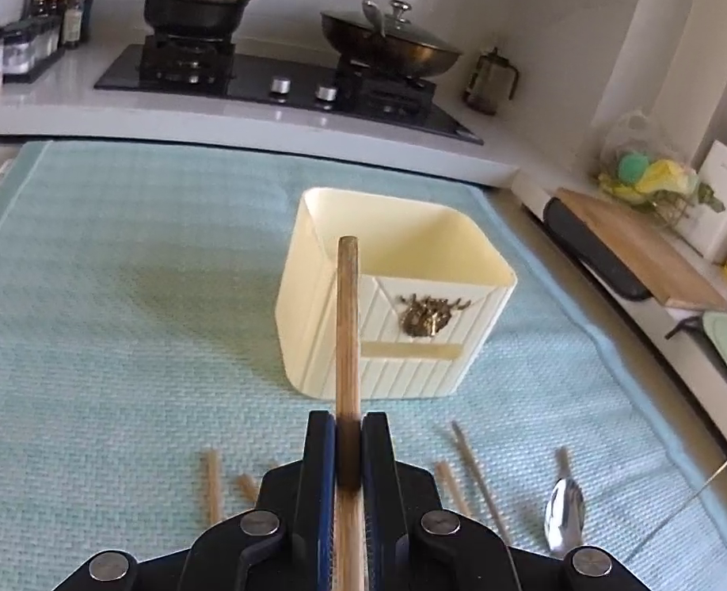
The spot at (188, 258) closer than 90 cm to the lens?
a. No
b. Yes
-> b.
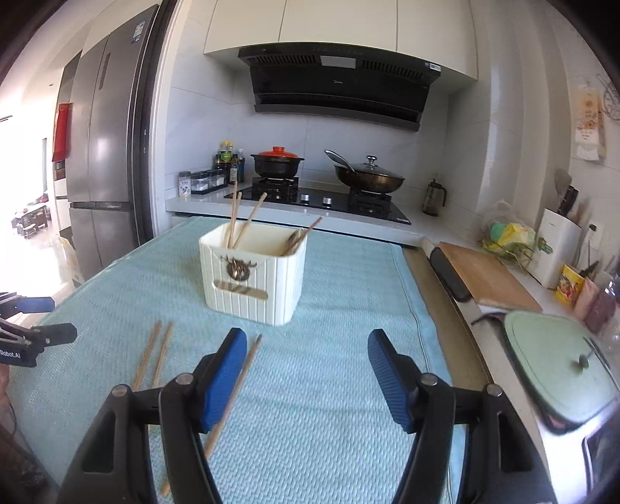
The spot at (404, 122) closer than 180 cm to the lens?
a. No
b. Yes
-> b.
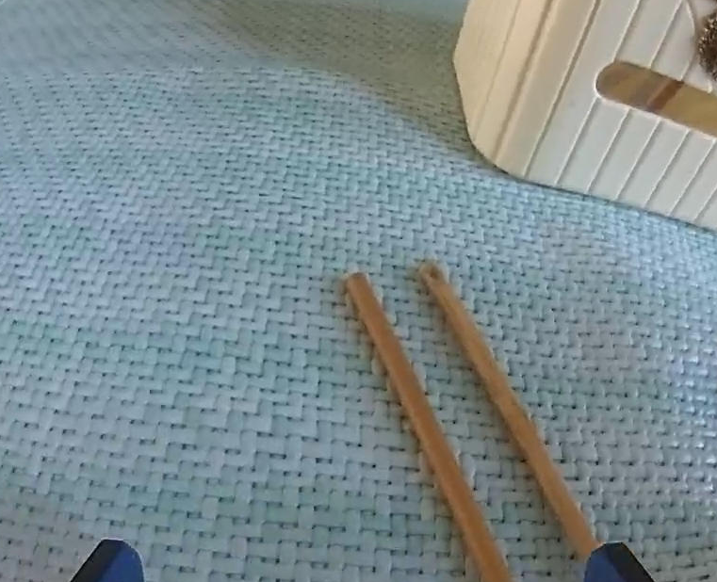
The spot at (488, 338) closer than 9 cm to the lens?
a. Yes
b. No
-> b.
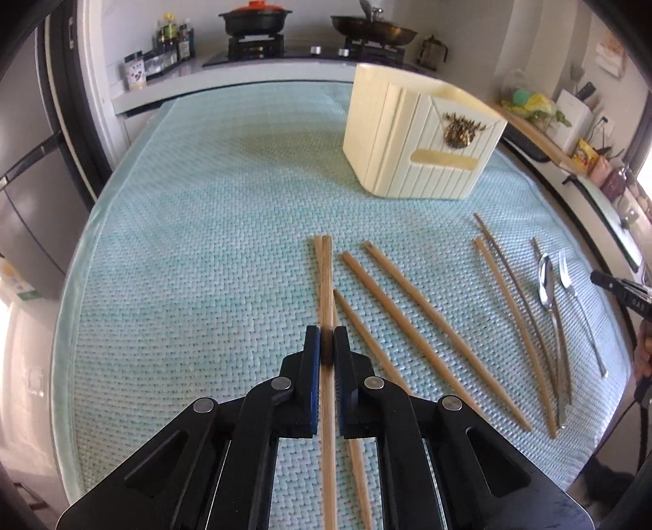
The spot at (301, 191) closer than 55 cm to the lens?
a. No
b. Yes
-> b.
